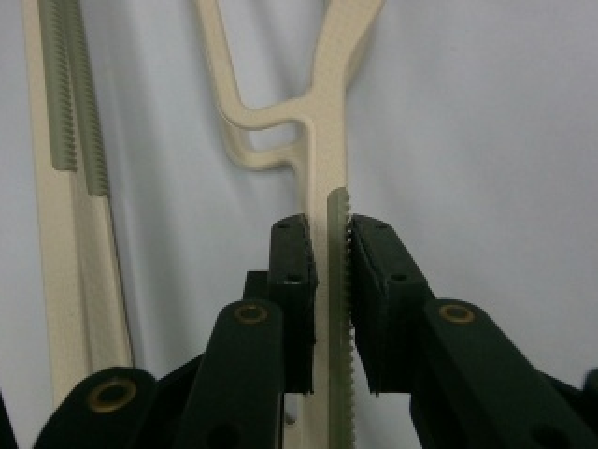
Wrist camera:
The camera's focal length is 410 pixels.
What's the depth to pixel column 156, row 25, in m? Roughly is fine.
Around 0.16 meters.
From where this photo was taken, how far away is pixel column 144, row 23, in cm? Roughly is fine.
Around 16 centimeters.
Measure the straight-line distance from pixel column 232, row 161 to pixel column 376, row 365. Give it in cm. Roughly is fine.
Around 9 centimeters.
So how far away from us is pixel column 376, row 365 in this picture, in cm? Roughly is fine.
Around 8 centimeters.
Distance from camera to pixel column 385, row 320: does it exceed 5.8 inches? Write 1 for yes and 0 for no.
0
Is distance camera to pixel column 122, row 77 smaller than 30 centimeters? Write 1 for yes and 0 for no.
1
